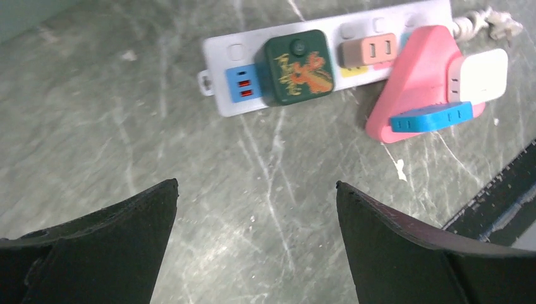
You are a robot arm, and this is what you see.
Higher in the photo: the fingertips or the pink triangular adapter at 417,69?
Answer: The pink triangular adapter at 417,69.
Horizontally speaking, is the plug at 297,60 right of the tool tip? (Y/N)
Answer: Y.
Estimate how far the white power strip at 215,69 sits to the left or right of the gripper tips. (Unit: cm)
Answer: Left: 4.7 cm.
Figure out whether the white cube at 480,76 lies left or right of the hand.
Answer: Right.
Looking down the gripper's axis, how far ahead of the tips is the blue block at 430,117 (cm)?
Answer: 10.4 cm.
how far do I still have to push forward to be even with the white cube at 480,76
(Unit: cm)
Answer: 17.3 cm.
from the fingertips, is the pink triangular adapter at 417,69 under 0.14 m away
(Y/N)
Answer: N.
